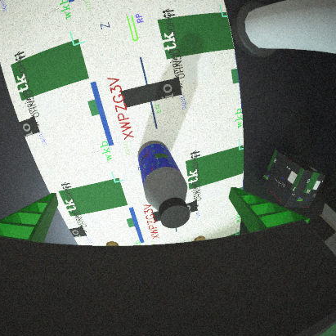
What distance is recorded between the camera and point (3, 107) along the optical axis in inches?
9.58

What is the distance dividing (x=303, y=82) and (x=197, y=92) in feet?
0.76

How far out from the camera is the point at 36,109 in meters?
0.26

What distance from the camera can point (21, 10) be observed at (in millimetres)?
184

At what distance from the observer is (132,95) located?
28.4 centimetres

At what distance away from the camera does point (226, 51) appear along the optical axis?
0.925 ft

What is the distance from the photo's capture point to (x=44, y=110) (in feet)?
0.86

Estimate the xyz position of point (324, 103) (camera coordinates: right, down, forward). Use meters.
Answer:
(0.350, -0.127, 0.368)

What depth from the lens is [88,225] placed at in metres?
0.38

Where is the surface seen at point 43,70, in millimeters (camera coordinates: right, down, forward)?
(-171, -135, 236)

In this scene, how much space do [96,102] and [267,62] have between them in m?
0.29

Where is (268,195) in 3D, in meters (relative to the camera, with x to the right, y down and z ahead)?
(0.225, 0.063, 0.440)

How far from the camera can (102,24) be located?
0.747 ft

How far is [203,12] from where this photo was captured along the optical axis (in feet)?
0.81

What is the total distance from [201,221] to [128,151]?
21.4cm

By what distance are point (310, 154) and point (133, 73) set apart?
16.70 inches
